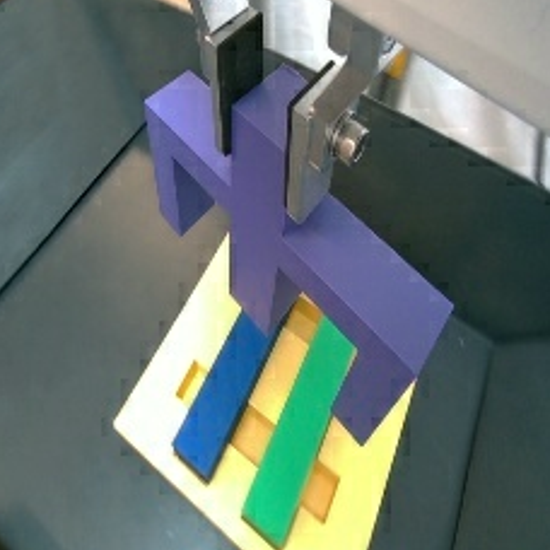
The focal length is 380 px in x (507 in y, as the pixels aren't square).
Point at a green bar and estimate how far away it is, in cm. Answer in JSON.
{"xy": [276, 493], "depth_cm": 29.6}
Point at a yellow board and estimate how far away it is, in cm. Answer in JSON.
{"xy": [341, 505], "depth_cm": 31.6}
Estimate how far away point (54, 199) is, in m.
0.507
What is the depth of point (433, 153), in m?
0.383
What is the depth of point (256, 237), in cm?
17.0
